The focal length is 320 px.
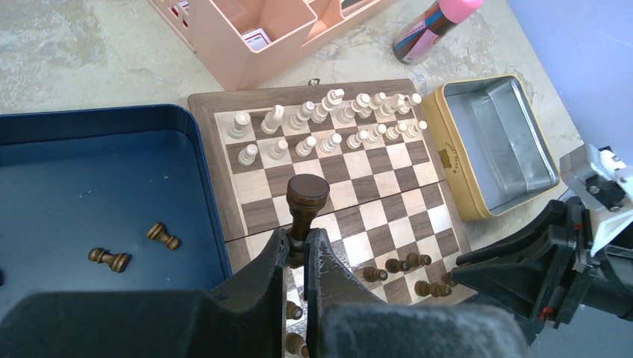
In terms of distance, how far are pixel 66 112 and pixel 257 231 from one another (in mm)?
171

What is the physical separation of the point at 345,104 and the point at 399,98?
0.062m

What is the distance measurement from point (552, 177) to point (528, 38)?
1.225ft

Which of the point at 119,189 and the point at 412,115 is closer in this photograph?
the point at 119,189

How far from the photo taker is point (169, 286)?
0.275m

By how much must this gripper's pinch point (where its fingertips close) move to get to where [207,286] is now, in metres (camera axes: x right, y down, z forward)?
(-0.094, 0.069, 0.138)

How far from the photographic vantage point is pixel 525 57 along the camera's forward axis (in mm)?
620

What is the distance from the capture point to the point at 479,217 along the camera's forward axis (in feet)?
1.304

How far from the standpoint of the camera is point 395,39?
0.462m

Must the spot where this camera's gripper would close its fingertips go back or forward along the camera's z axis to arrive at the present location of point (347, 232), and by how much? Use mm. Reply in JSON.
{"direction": "forward", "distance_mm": 186}

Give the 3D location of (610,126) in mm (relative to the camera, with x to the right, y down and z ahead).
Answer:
(578, -111, 633)

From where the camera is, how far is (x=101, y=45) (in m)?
0.300

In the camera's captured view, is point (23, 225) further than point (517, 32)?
No

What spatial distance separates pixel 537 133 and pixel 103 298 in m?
0.579

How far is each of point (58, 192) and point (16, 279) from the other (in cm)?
6.9

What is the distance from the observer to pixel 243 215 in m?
0.293

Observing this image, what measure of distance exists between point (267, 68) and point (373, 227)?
0.200m

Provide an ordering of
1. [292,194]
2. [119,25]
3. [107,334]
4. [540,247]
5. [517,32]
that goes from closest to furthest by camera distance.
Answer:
[107,334] < [292,194] < [540,247] < [119,25] < [517,32]

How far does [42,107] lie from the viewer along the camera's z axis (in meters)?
0.269

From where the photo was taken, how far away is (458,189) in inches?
16.19

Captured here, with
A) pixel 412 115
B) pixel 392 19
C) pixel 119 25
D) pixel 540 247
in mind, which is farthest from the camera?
pixel 392 19

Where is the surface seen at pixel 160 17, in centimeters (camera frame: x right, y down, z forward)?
(-16.7, -17.2, 33.1)

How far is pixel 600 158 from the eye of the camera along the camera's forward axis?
236 millimetres

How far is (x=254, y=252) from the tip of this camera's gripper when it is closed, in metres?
0.155

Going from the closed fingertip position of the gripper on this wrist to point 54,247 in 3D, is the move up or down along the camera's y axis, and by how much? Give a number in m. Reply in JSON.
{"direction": "down", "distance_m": 0.027}

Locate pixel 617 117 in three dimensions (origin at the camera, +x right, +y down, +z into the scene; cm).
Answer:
(57.9, -12.6, 62.0)

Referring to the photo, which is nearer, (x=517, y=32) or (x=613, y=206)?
(x=613, y=206)
